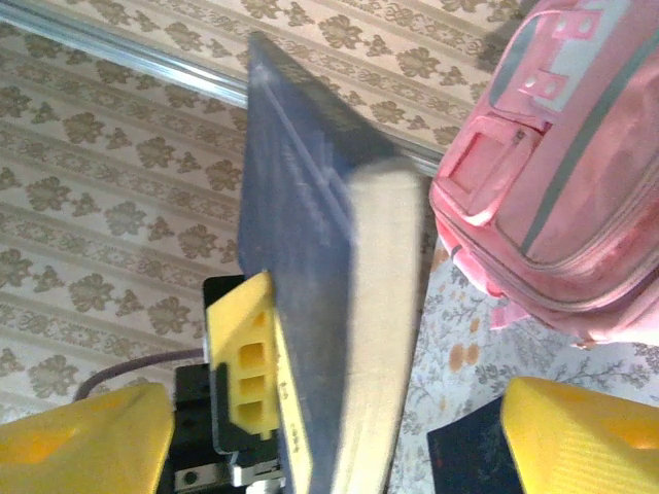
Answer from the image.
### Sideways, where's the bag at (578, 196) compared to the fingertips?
17.7 centimeters right

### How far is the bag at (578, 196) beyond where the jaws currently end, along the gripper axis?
approx. 20.4 centimeters

